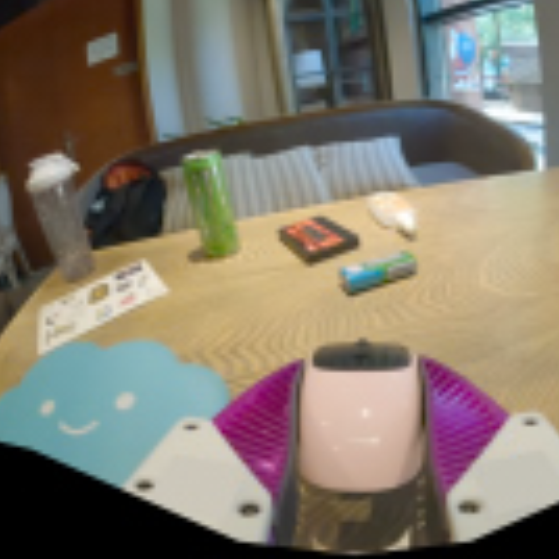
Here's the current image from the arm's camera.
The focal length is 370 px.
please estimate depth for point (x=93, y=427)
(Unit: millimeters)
approximately 272 millimeters
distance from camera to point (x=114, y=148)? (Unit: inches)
approximately 108.9 inches
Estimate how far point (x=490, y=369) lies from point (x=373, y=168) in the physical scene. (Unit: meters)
approximately 1.116 meters
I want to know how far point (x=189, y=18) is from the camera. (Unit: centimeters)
approximately 224.3 centimeters
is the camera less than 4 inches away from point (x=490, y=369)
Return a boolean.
false
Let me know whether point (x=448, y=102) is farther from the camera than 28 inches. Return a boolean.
true
